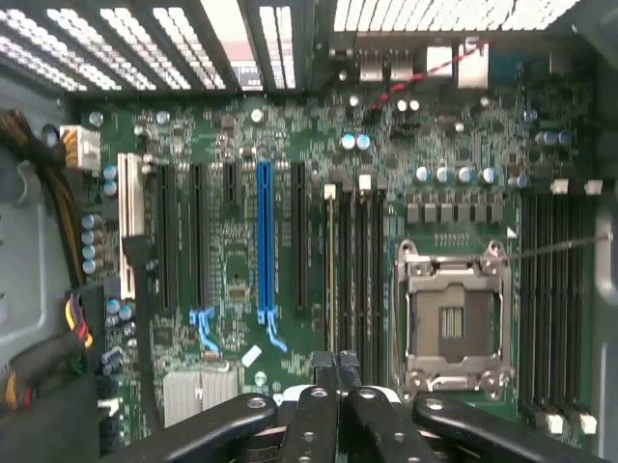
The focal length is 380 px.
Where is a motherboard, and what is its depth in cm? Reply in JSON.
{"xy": [346, 219], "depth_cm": 23.5}
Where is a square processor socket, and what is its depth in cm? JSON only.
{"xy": [454, 298], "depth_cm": 23.6}
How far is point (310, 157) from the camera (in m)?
0.237
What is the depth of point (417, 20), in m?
0.190
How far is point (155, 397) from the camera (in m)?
0.240
